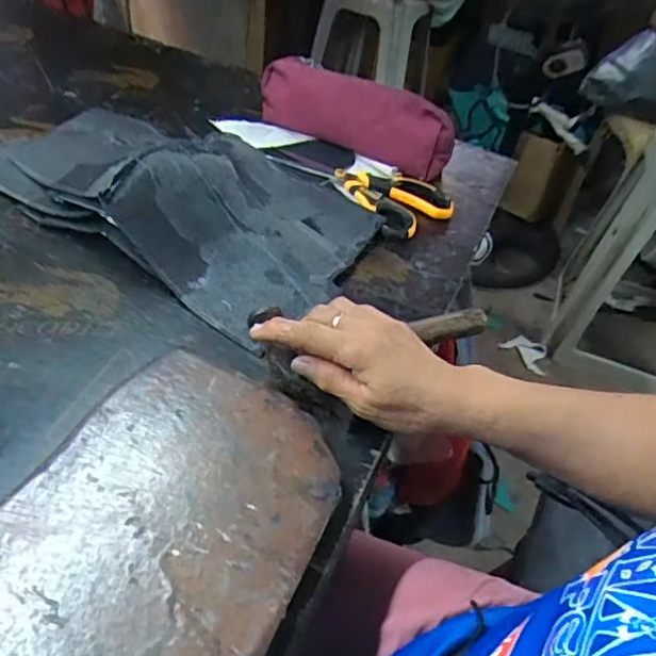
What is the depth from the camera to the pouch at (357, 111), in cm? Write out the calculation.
Edges: (261, 78), (453, 151)
Real size across the line of sight ≈ 23.0 cm
Size in the image = √((453 − 261)² + (151 − 78)²) = 205 px
Focal length ≈ 610 px
Distance from the camera = focal length × real size ÷ size in the image = 610 × 23.0 ÷ 205 = 68.4 cm
